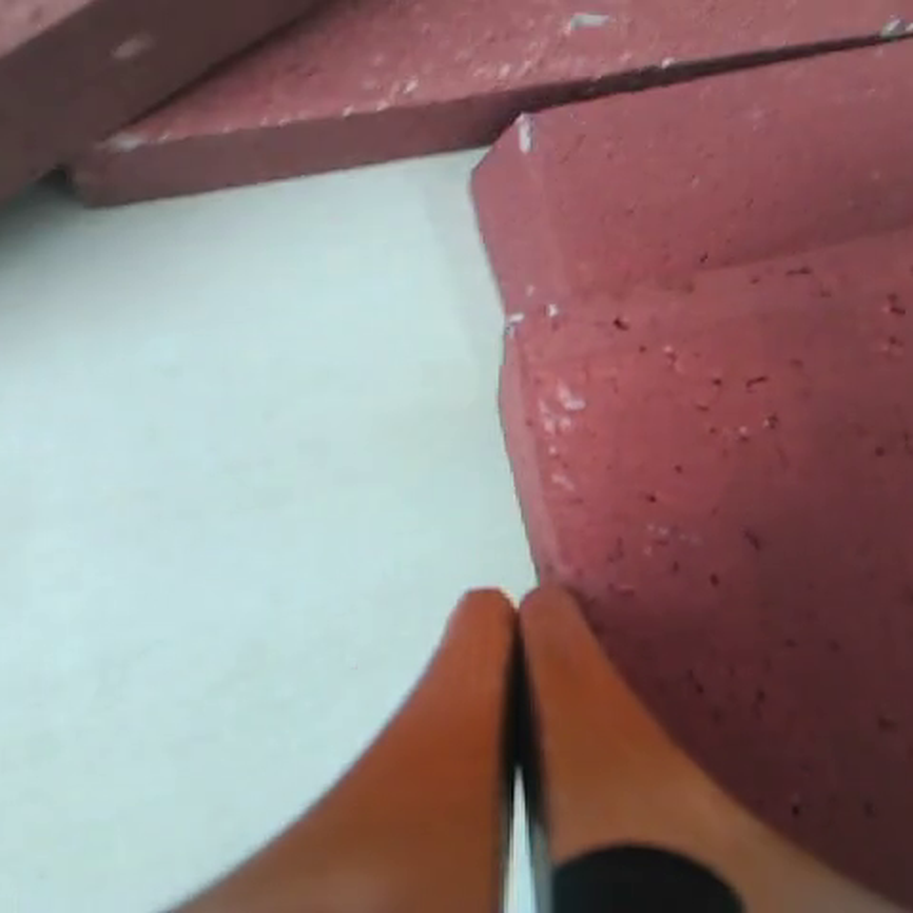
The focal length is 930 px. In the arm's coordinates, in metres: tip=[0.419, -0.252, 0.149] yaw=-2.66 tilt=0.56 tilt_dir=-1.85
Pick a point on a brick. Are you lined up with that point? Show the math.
Brick: at (8, 84)
Spot straight below the gripper: (295, 545)
Error right in the picture ≈ -0.065 m
Error up in the picture ≈ 0.092 m
Picture right, in the arm's axes = (cos(yaw), sin(yaw)) = (cos(-2.66), sin(-2.66)) = (-0.886, -0.463)
Picture up, in the arm's axes = (-sin(yaw), cos(yaw)) = (0.463, -0.886)
Move = error right × picture right + error up × picture up = -0.065 × (-0.886, -0.463) + 0.092 × (0.463, -0.886) = (0.100, -0.051) m
New position = tip + move = (0.419, -0.252) + (0.100, -0.051) = (0.519, -0.303) m
Distance to move = √(0.100² + (-0.051)²) = 0.112 m
Lined up (within 0.02 m)? 0.112 ≥ 0.02, so no
